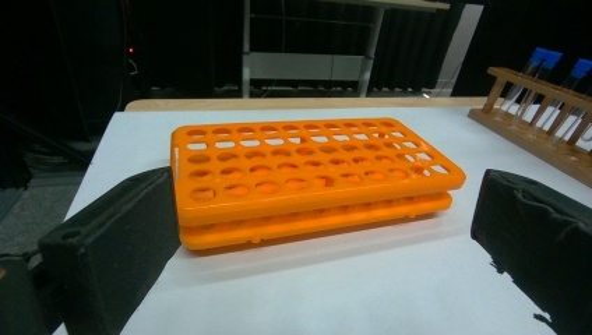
camera-to-point at (137,311) distance (cm):
18.0
camera depth of the point at (321,92) (cm):
230.1
proximity winner the point at (457,277) vs the point at (39,277):
point at (39,277)
camera range gap the point at (286,63) over the point at (204,115) (cm):
132.8
depth of the point at (98,289) (cm):
5.9
range the point at (204,115) to the point at (98,289) (cm):
38.4
